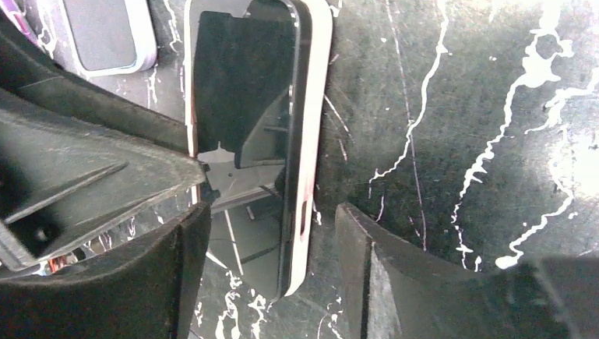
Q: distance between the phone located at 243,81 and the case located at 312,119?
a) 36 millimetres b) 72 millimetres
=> a) 36 millimetres
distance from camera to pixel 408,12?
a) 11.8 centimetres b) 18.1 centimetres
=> a) 11.8 centimetres
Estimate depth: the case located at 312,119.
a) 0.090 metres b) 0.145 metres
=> b) 0.145 metres
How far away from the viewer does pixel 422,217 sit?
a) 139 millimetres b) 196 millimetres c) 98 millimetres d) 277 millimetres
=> a) 139 millimetres
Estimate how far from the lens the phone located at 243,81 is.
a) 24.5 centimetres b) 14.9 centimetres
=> b) 14.9 centimetres
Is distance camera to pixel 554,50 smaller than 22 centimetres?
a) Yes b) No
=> a) Yes
